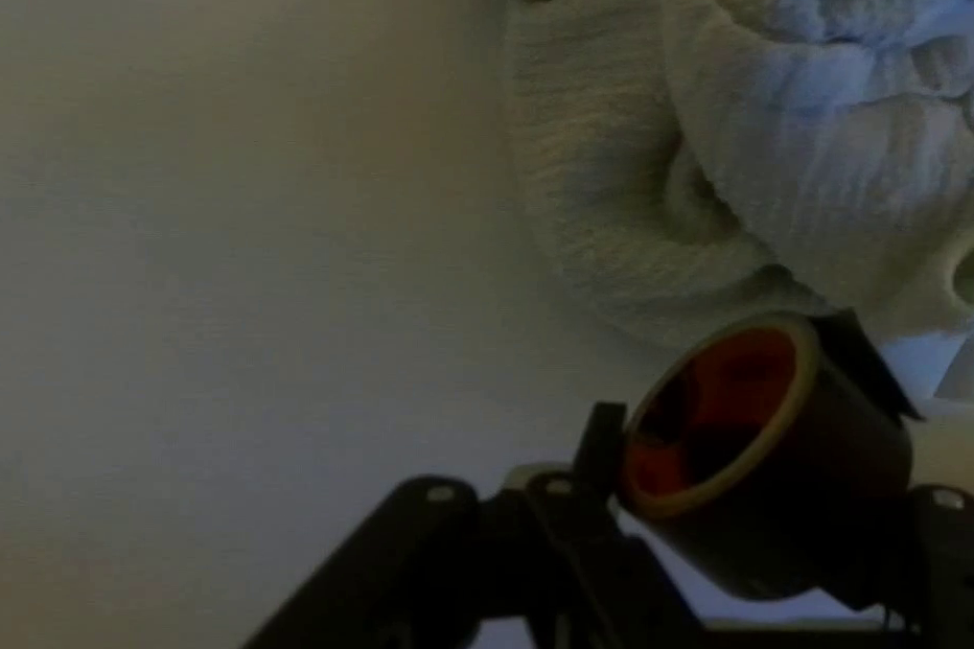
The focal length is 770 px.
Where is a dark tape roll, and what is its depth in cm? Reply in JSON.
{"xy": [768, 442], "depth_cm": 12.3}
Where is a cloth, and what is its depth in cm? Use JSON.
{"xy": [764, 174], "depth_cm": 18.7}
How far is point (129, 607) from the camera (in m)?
0.259
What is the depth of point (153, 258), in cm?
25.5
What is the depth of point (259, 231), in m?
0.253
